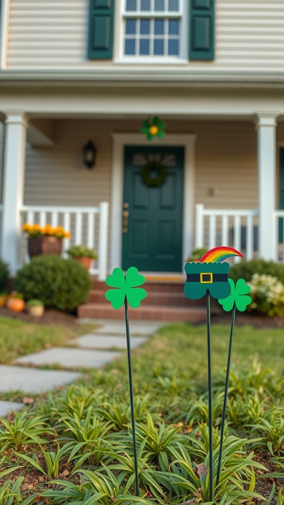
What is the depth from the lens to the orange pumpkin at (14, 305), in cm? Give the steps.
Edge pixels: (6, 304), (24, 304)
Actual size across the view ≈ 24.7 cm
Apparent size = 24 − 6 = 18 px
Focal length ≈ 410 px
Distance = focal length × actual size / apparent size = 410 × 24.7 / 18 = 562.6 cm
